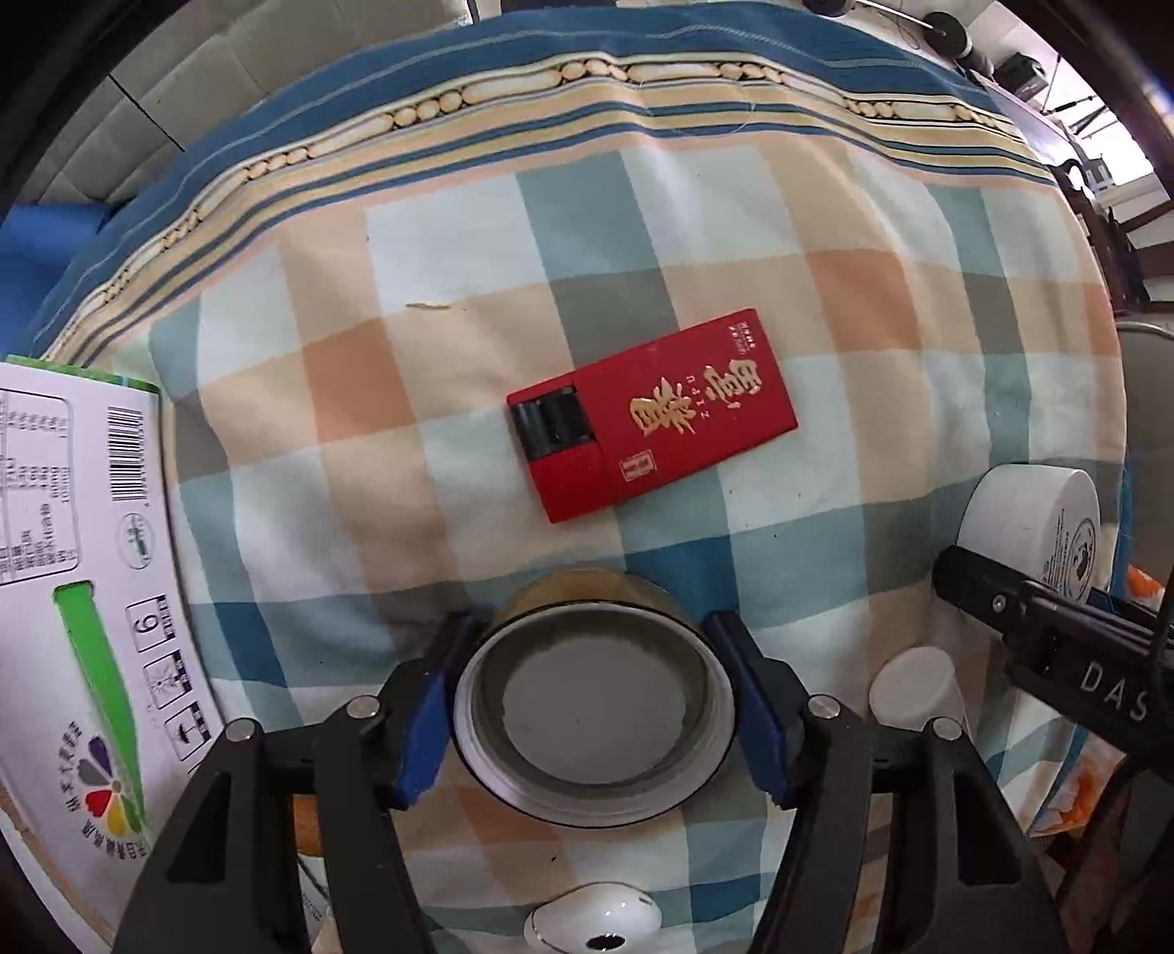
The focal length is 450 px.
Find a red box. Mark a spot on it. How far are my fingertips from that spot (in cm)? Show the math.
Where the fingertips would meet: at (589, 617), depth ~ 13.1 cm
Red box: at (617, 428), depth ~ 10.5 cm
Forward = object depth - fingertip depth = 10.5 - 13.1 = -2.6 cm
Right of the fingertips ~ 0.7 cm
Down from the fingertips ~ -5.1 cm
Distance = sqrt(forward**2 + right**2 + down**2) = sqrt((-2.6)**2 + 0.7**2 + (-5.1)**2) = 5.8 cm
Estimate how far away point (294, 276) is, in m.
0.095
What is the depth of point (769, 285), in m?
0.101
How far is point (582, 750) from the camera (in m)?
0.099
